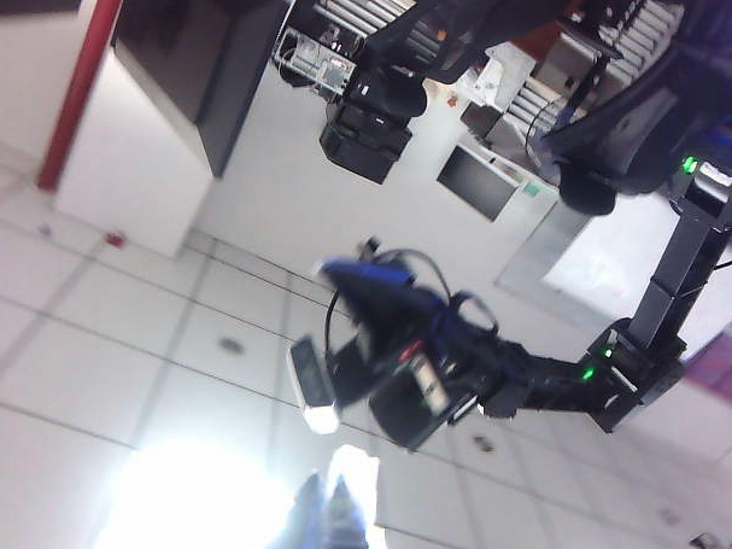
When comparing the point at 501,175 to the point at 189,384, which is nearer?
the point at 189,384

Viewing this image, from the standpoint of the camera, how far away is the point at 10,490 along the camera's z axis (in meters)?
1.95

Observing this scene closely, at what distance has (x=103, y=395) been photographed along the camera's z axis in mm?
2472

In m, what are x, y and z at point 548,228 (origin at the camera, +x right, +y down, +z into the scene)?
(1.306, -0.329, 3.909)

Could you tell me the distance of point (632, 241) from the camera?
3.79 metres

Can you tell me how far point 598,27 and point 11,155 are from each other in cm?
347.2

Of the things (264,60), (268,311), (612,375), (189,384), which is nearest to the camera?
(612,375)

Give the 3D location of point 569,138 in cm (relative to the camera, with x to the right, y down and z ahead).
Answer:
(62.7, -41.9, 167.7)

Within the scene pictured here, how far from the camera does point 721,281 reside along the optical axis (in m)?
3.91

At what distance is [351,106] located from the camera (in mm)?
3151

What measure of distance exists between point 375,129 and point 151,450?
2068mm

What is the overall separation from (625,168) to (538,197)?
84.07 inches

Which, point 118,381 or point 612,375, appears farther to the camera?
point 118,381

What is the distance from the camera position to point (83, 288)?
2.98m

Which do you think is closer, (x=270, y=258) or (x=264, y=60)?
(x=264, y=60)

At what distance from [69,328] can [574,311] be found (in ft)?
11.38

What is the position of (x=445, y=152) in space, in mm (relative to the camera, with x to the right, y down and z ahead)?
(534, -817, 3657)

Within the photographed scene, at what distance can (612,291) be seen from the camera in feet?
13.19

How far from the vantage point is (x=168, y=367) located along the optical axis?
279.6 centimetres

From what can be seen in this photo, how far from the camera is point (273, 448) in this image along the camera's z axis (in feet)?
8.89

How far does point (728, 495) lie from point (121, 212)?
558.1 centimetres

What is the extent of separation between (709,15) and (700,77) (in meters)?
0.23

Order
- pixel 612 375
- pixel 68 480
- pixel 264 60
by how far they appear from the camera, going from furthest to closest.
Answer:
pixel 68 480 → pixel 264 60 → pixel 612 375
